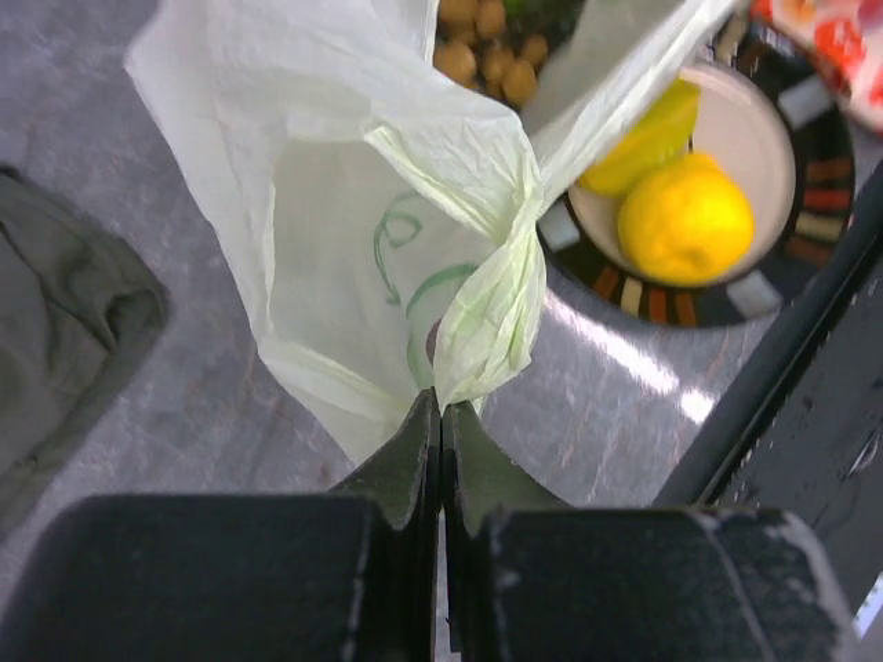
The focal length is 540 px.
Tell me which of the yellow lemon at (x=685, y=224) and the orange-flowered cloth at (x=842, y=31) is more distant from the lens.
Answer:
The orange-flowered cloth
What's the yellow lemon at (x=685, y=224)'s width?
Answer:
About 7.1 cm
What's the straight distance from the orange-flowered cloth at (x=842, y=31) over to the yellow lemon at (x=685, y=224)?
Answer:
About 19.6 cm
